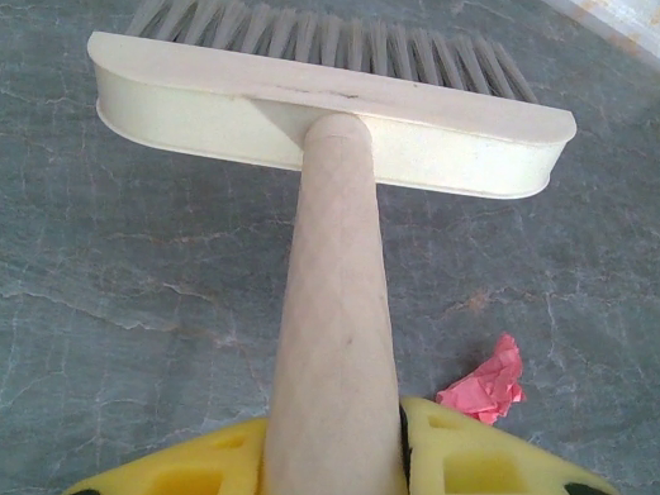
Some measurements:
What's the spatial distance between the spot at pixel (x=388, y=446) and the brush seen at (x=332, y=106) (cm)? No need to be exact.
10

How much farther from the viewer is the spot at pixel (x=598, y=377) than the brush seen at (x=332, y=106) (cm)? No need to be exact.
19

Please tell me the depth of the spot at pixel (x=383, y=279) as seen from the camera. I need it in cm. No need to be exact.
11

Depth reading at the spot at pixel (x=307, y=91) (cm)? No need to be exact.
14

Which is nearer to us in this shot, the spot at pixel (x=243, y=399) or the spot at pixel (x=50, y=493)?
spot at pixel (x=50, y=493)

